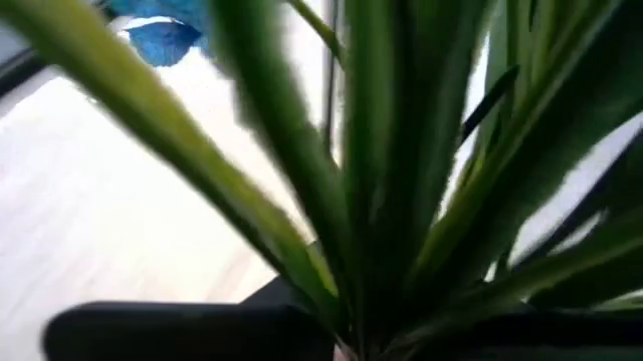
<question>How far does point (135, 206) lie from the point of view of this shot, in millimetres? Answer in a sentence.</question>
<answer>Measured from the camera, point (135, 206) is 281 mm away.</answer>
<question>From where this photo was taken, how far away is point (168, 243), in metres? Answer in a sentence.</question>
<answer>The camera is separated from point (168, 243) by 0.266 m.</answer>
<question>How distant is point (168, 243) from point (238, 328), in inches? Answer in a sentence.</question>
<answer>The vector from point (238, 328) to point (168, 243) has a length of 10.3 in.</answer>
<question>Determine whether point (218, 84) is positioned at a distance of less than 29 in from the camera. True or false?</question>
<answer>true</answer>
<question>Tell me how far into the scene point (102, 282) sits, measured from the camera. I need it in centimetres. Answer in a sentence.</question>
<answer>The z-distance from the camera to point (102, 282) is 24.8 cm.</answer>
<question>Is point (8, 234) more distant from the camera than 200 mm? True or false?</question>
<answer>true</answer>
